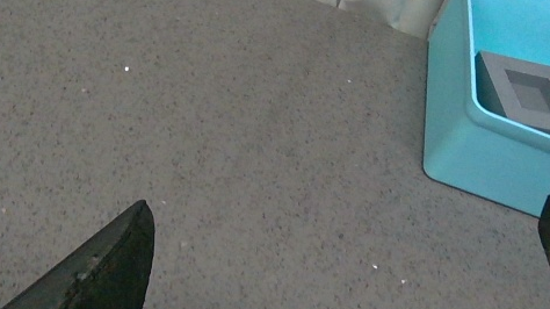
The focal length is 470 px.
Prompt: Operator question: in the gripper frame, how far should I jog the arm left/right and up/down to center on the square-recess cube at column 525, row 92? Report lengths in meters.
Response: You'd move 0.200 meters right and 0.118 meters down.

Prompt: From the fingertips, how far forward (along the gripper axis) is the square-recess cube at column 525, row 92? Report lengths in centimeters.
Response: Looks like 30.9 centimeters.

